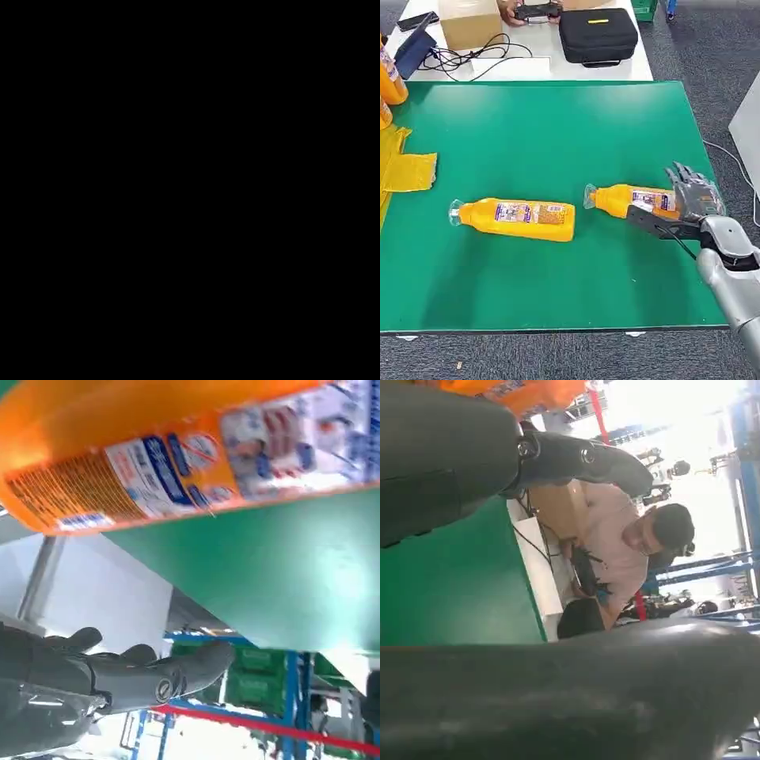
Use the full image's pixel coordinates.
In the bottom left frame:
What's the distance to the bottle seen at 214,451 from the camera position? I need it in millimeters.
136 mm.
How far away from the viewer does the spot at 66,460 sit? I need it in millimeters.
147 mm.
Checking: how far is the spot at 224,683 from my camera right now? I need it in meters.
2.728 m.
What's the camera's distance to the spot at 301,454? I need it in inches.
5.2 in.
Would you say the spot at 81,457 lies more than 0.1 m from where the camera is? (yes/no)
Yes.
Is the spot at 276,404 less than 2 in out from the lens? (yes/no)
No.
